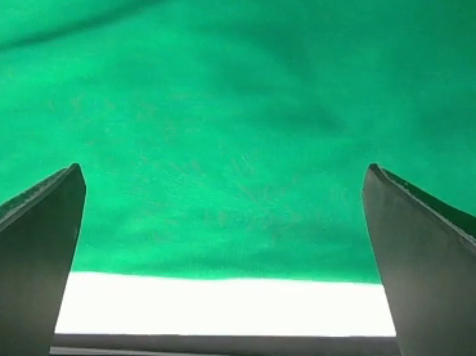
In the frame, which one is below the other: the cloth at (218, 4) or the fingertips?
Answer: the fingertips
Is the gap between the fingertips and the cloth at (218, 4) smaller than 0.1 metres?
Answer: yes
